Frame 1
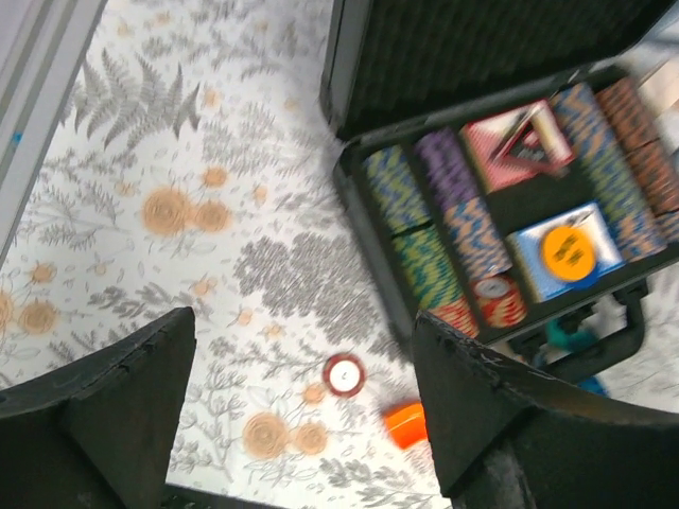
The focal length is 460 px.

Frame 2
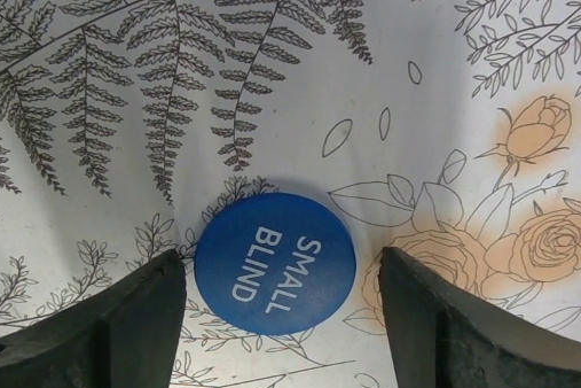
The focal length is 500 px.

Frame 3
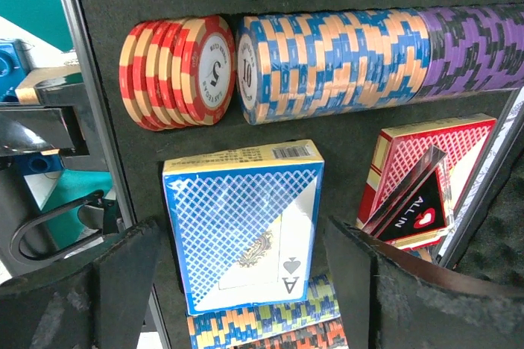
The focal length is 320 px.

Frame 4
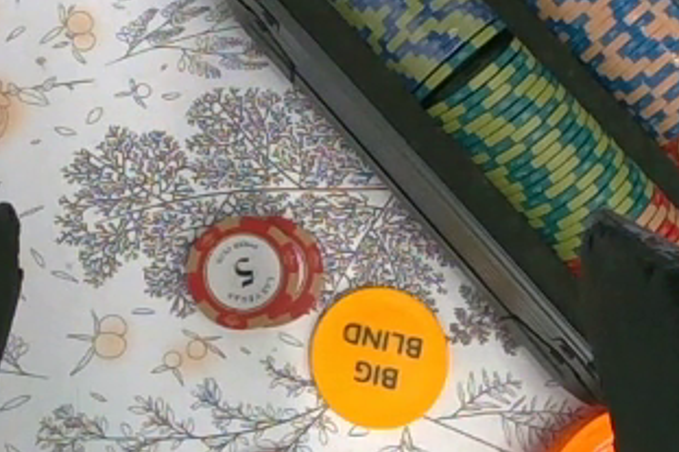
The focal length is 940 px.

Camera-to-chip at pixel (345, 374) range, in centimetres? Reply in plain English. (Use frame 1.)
Maybe 41.7 centimeters.
